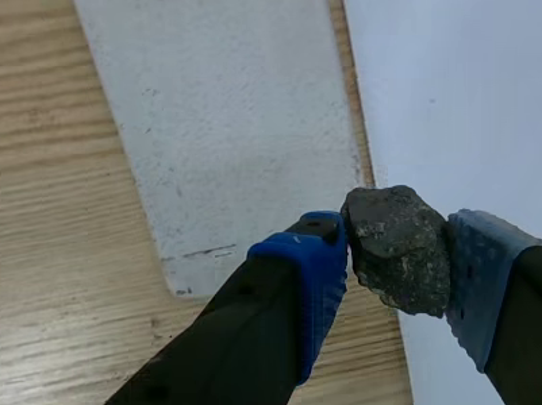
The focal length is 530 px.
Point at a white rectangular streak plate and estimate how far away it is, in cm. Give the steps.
Position in the image: (216, 83)
Edge pixels: (114, 119), (337, 51)
Apparent size = √((337 - 114)² + (119 - 51)²) = 233 px
Physical size ≈ 5.9 cm
Distance from the camera = focal length × physical size / apparent size = 530 × 5.9 / 233 = 13.4 cm
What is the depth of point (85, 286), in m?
0.160
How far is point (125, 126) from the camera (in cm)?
13.5
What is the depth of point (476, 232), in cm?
11.3
